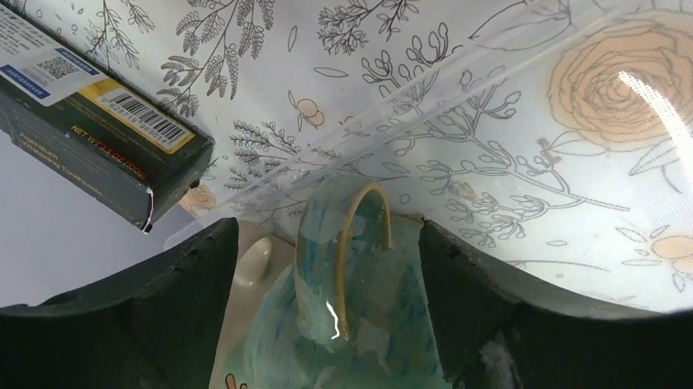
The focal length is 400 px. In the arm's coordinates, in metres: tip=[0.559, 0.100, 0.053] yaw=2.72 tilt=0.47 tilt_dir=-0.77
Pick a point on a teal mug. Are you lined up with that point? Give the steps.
Teal mug: at (340, 336)
Spot straight below the gripper: (326, 223)
Error right in the image: about 0.020 m
Error up in the image: about -0.013 m
Image right, in the arm's axes = (cos(yaw), sin(yaw)) = (cos(2.72), sin(2.72)) = (-0.912, 0.409)
Image up, in the arm's axes = (-sin(yaw), cos(yaw)) = (-0.409, -0.912)
Move = error right * image right + error up * image up = 0.020 * (-0.912, 0.409) + (-0.013) * (-0.409, -0.912) = (-0.013, 0.020) m
Goal = tip + move = (0.559, 0.100) + (-0.013, 0.020) = (0.546, 0.120) m
Distance to move = sqrt((-0.013)^2 + 0.020^2) = 0.024 m
Lined up (within 0.02 m)? 0.024 >= 0.02, so no
